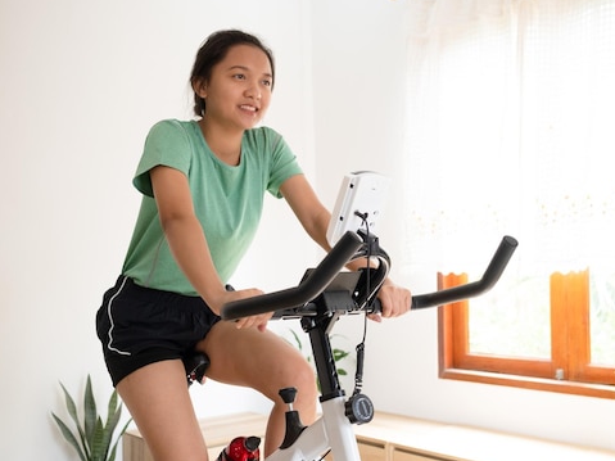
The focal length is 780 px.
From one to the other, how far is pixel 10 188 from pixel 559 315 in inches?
92.1

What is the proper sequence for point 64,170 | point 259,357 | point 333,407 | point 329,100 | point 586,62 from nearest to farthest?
point 333,407 → point 259,357 → point 586,62 → point 64,170 → point 329,100

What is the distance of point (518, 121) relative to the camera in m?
3.11

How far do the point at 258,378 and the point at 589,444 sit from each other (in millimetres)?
1782

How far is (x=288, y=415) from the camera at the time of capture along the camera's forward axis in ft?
5.10

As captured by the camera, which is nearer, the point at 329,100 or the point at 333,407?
the point at 333,407

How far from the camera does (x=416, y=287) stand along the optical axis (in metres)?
3.71

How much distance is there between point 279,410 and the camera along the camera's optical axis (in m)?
1.86

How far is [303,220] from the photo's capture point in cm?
197

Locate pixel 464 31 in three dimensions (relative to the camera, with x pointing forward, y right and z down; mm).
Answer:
(3328, 672, -854)

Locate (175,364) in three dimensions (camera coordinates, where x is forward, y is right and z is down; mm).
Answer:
(1807, -304, 307)

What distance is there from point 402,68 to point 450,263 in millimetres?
1042

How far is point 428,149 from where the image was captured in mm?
3471

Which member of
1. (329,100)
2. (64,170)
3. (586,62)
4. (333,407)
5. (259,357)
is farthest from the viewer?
(329,100)

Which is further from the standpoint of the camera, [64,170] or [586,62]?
[64,170]

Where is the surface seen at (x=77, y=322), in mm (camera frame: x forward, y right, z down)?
(3454, -1002, 404)

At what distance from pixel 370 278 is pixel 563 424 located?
6.42 feet

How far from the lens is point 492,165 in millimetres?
3199

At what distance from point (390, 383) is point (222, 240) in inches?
85.3

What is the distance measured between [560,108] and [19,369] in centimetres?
243

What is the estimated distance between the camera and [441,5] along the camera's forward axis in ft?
11.1

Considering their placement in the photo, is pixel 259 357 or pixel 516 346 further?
pixel 516 346

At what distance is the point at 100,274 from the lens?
3.53 m
